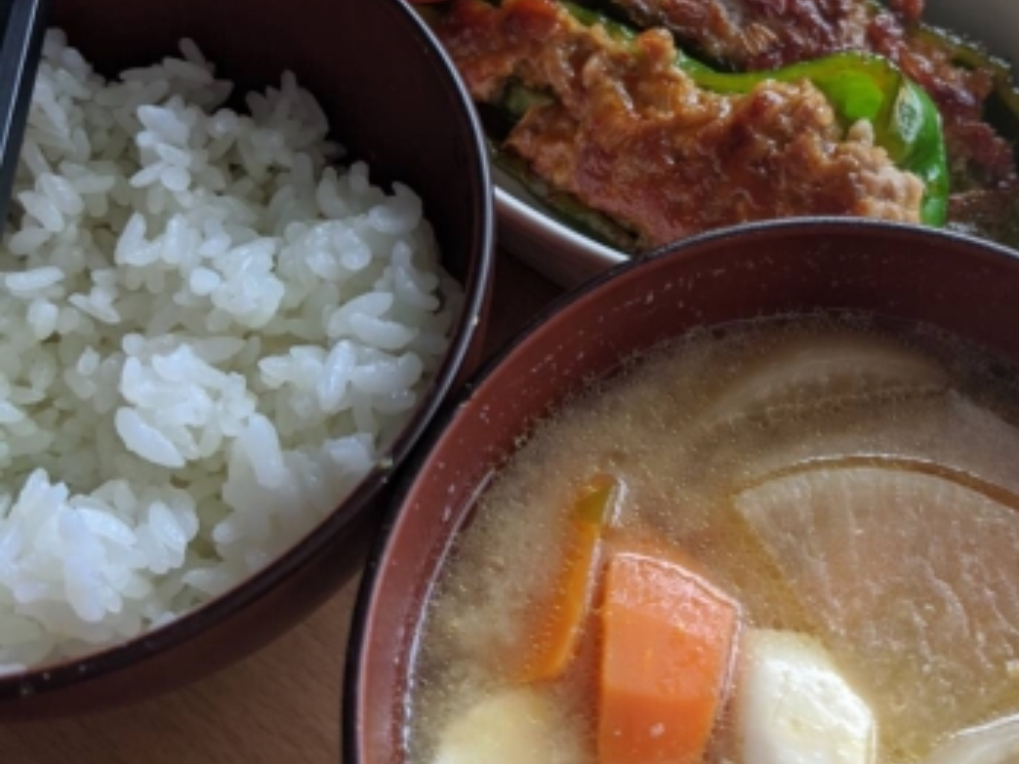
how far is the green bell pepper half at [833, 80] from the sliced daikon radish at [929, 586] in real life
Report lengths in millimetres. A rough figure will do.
94
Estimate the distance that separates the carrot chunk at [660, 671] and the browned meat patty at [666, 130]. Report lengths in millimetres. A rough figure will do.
94
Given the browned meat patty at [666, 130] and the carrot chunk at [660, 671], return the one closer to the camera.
carrot chunk
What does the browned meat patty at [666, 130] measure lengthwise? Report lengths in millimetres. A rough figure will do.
78
